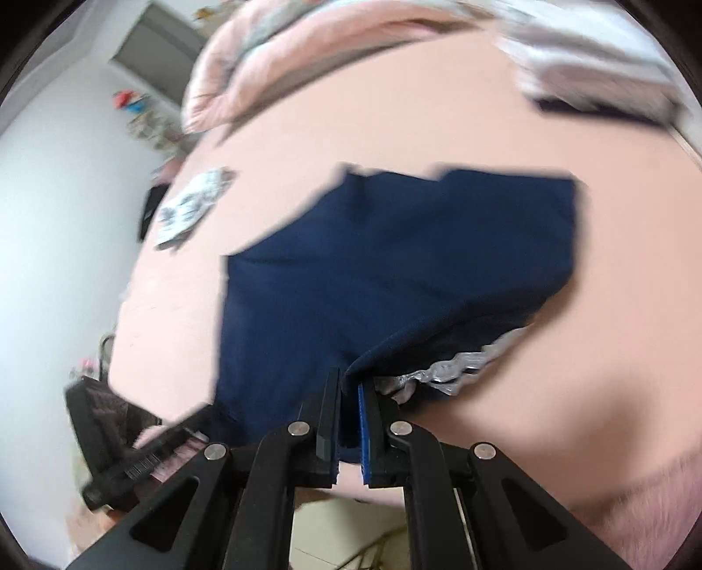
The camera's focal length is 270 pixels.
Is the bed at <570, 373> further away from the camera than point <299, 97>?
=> No
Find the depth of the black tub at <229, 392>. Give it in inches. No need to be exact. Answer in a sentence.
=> I'd need a view that shows the black tub, and this one doesn't.
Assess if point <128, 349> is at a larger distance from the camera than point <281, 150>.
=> Yes
